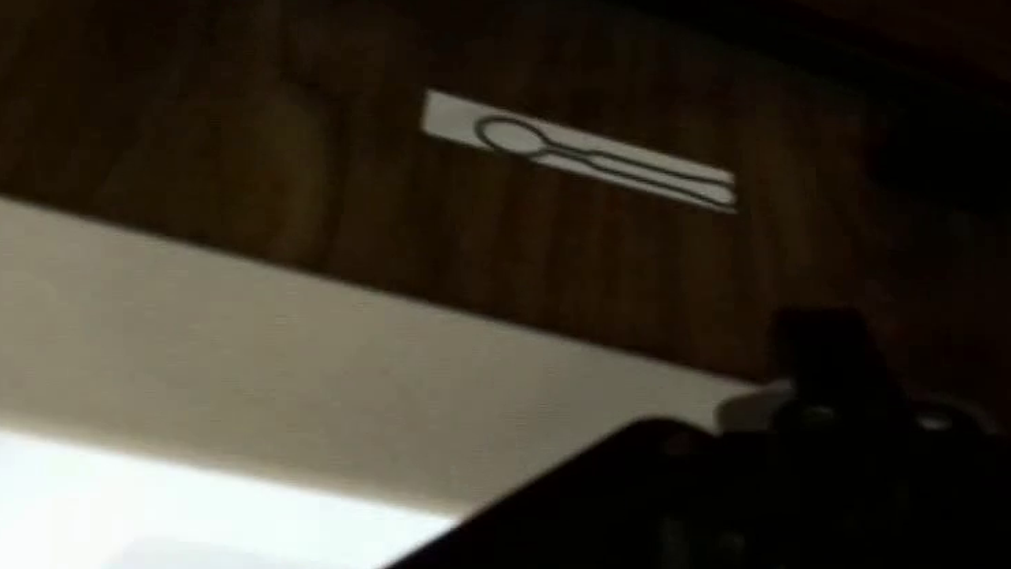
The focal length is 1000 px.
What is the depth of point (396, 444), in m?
0.158
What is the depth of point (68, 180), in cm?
16.6
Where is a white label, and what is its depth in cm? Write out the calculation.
Position in the image: (579, 149)
Opposite edges: (422, 110), (735, 195)
Size in the image = sqrt((735 - 422)**2 + (195 - 110)**2) = 324 px
Physical size ~ 7.1 cm
Distance = focal length * physical size / size in the image = 1000 * 7.1 / 324 = 21.9 cm
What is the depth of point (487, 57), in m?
0.223
